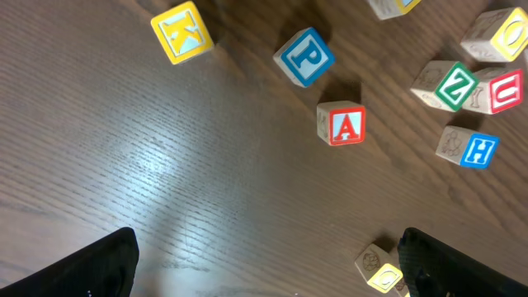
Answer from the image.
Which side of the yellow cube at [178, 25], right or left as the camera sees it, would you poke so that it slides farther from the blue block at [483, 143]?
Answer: right
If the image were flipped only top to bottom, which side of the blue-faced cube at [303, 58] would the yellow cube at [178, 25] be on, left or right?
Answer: left
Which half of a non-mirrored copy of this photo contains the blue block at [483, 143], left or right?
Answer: right
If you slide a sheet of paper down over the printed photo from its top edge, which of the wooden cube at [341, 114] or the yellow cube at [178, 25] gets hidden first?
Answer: the yellow cube
